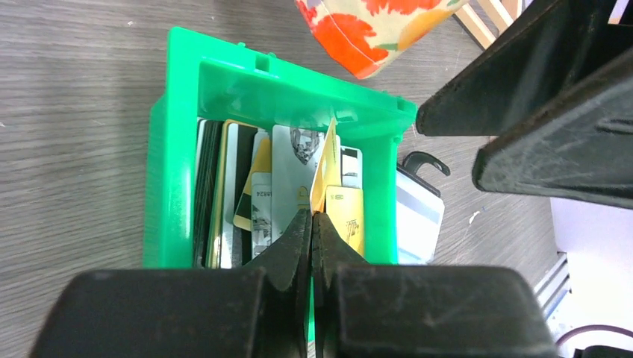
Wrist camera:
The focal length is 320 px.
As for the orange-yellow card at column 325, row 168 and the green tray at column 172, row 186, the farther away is the orange-yellow card.
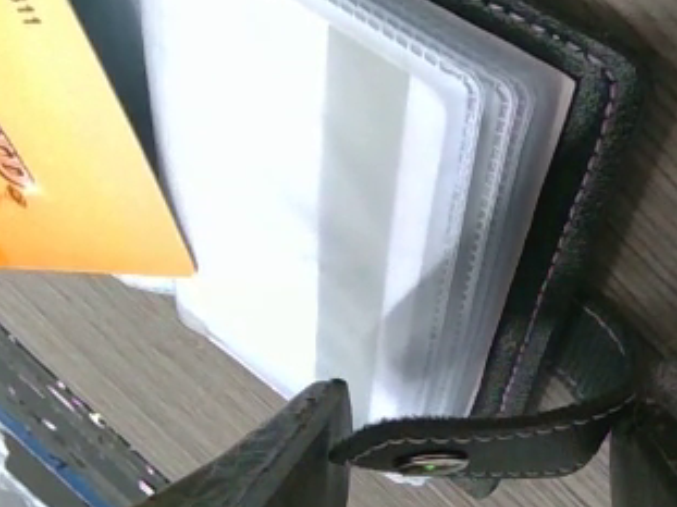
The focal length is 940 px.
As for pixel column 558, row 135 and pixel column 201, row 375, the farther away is pixel column 201, row 375.
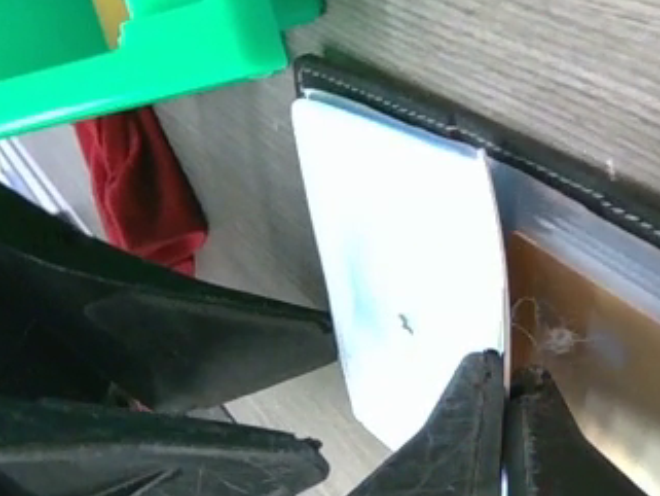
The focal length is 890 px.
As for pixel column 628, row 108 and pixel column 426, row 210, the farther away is pixel column 426, row 210.
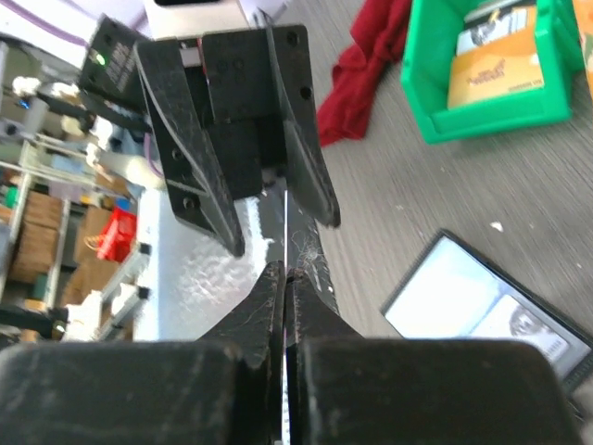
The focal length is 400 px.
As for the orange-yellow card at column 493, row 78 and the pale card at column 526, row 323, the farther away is the orange-yellow card.
